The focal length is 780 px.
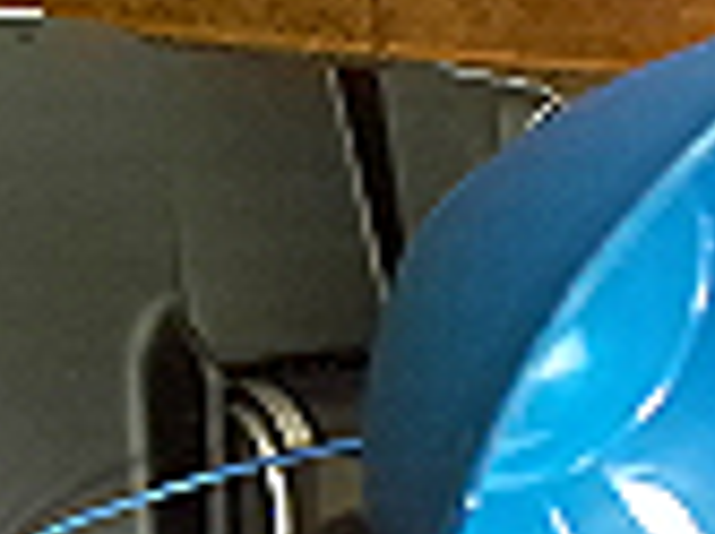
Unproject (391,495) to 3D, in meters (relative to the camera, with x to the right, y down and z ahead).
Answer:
(0.007, 0.053, 0.189)

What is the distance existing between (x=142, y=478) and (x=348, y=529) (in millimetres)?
277

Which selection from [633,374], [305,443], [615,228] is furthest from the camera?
[305,443]

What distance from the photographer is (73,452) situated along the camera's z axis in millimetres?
419

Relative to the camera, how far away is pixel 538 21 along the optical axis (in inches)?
46.18

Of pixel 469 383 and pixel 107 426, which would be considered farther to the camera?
pixel 107 426

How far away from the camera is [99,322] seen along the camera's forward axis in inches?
18.02

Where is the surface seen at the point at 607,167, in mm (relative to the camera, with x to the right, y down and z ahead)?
(46, -19, 155)

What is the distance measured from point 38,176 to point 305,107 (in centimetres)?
23.0

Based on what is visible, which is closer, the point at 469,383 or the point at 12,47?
the point at 469,383

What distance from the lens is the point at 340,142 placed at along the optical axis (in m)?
0.632

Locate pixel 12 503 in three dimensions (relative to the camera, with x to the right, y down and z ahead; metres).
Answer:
(-0.182, 0.126, 0.400)

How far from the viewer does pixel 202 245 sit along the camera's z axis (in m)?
0.524

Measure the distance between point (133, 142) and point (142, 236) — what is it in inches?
2.48

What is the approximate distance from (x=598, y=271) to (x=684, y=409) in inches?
2.91

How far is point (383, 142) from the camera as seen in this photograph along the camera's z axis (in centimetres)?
63.4

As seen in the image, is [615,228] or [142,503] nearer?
[615,228]

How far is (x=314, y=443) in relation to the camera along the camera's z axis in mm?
426

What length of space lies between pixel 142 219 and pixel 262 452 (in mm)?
170

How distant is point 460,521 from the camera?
16.4cm

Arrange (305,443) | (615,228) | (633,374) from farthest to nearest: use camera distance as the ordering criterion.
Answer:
1. (305,443)
2. (633,374)
3. (615,228)

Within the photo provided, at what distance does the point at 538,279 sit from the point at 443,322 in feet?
0.105

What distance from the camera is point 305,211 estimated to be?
58.9 centimetres
